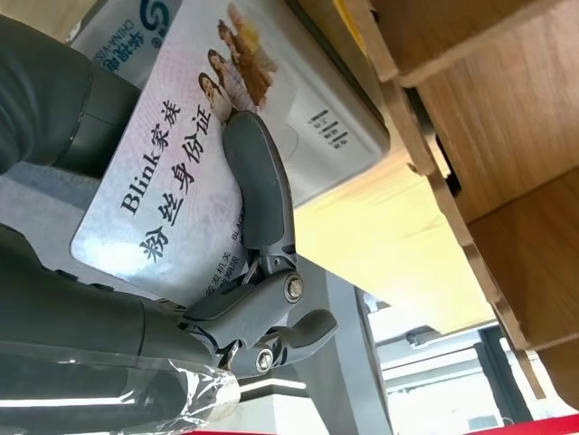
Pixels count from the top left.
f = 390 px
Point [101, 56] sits 12.0 centimetres from the camera.
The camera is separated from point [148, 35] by 11.6 centimetres.
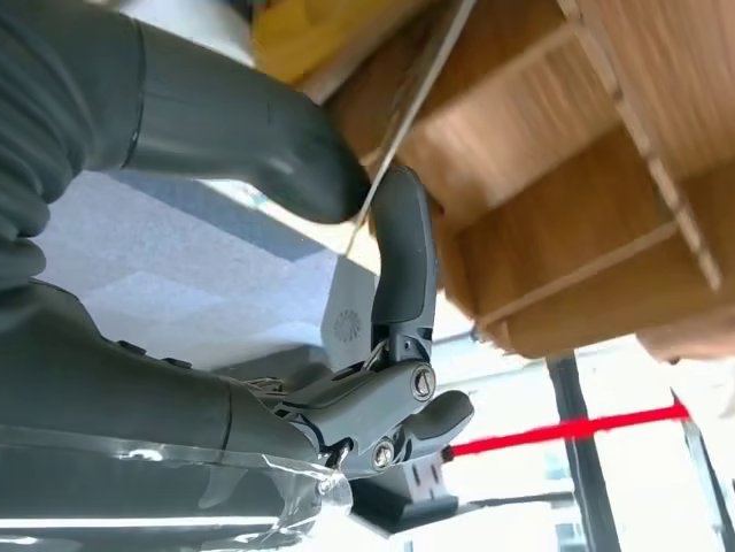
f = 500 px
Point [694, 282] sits 19.5 centimetres from the camera.
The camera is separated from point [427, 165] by 22.1 centimetres.
